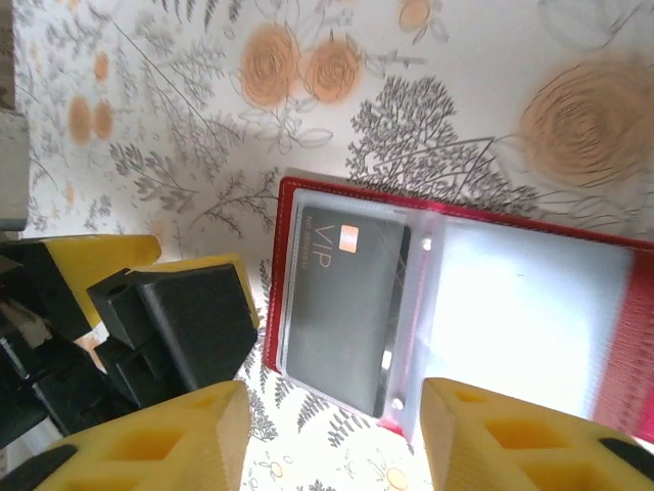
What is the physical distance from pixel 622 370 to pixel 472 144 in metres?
0.09

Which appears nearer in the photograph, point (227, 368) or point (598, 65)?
point (598, 65)

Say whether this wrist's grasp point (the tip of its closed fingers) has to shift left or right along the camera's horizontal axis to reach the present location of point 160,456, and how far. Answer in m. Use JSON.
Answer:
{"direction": "left", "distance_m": 0.032}

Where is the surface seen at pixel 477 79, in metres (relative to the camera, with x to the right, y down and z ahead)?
(0.054, -0.061, 0.145)

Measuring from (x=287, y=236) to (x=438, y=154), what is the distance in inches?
3.42

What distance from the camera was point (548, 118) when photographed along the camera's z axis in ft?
0.44

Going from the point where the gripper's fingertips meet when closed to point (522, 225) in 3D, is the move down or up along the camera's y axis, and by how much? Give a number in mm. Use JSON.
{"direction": "up", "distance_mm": 43}

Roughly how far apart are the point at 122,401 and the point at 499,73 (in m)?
0.18

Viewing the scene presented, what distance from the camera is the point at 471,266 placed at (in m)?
0.15

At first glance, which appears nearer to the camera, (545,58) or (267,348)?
(545,58)

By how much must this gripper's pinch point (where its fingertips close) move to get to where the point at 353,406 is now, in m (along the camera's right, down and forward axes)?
(0.010, 0.043, 0.100)

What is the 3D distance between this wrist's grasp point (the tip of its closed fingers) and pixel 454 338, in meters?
0.08

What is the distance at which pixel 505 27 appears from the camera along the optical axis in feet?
0.45

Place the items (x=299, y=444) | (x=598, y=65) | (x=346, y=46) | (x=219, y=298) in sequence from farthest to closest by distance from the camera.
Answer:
1. (x=299, y=444)
2. (x=346, y=46)
3. (x=219, y=298)
4. (x=598, y=65)

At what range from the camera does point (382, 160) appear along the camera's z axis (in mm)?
171

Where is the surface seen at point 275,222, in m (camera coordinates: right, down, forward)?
(-0.029, -0.012, 0.210)

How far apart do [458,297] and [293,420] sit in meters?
0.12

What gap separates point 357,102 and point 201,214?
12.3 centimetres

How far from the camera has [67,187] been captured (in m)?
0.35

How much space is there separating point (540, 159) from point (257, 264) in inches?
5.83

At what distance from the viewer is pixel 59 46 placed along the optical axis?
0.33 m

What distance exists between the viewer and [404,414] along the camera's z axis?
0.18 meters

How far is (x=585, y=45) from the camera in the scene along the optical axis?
0.12 meters

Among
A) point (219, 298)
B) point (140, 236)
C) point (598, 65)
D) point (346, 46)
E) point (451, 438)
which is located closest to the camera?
point (451, 438)

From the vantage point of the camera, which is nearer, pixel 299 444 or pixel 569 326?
pixel 569 326

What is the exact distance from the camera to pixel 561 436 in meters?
0.06

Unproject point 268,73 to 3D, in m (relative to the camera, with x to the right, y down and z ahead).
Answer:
(-0.032, -0.088, 0.203)
